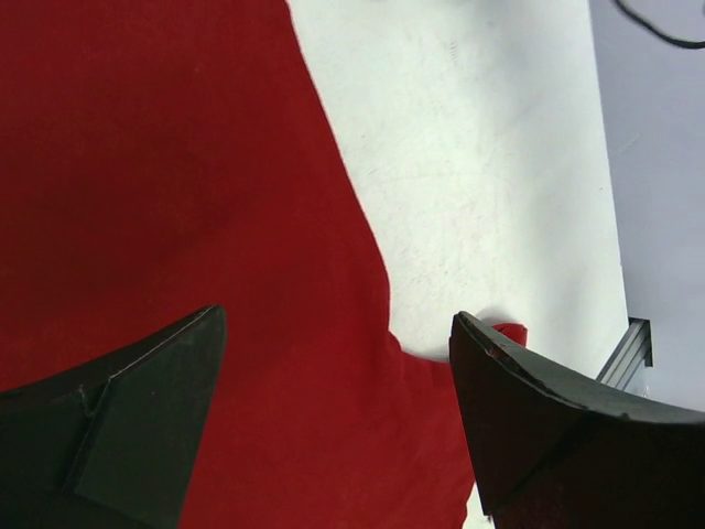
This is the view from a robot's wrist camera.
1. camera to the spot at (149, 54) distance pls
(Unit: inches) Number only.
7.7
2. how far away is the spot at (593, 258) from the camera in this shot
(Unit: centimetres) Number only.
52.1
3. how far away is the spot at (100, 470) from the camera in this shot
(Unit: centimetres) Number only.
7.7
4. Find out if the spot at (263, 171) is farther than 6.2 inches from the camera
yep
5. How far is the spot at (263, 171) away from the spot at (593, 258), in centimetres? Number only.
44.5
